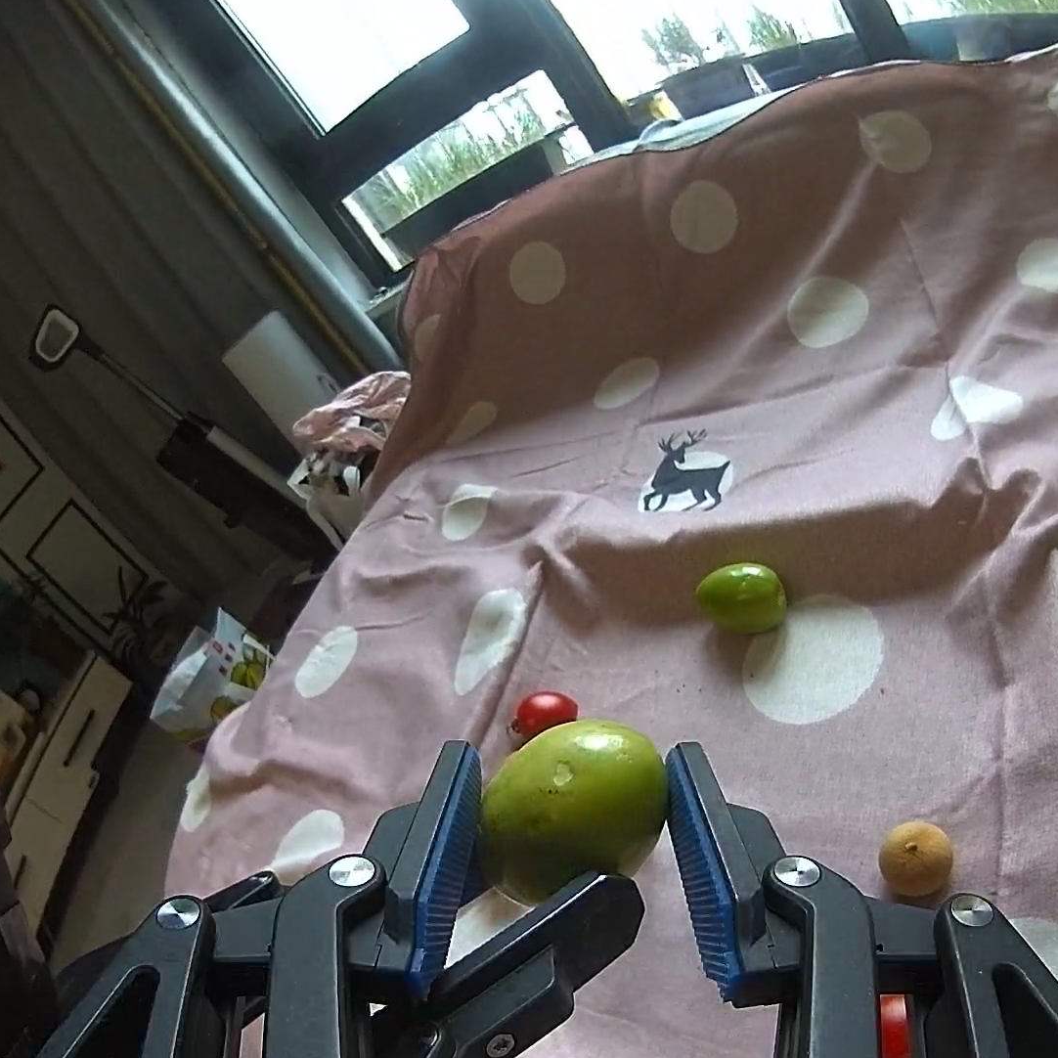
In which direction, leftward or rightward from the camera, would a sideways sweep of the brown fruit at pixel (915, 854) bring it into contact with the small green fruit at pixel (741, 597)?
leftward
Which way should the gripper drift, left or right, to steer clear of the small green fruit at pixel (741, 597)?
left
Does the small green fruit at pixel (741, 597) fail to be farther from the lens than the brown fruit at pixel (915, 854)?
no
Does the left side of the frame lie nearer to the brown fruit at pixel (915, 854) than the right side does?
no
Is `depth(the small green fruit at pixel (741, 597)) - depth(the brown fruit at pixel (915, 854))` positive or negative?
positive
